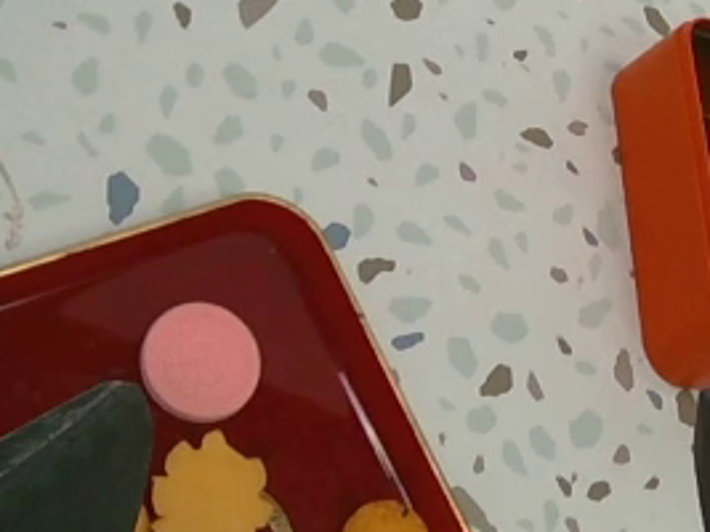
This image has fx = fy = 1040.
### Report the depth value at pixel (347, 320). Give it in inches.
16.4 inches

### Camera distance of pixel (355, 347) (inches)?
16.4 inches

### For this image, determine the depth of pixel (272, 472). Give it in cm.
39.3 centimeters

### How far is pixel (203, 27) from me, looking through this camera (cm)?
45.1 centimeters

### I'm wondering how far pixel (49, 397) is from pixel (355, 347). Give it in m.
0.115 meters

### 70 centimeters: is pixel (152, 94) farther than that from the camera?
no

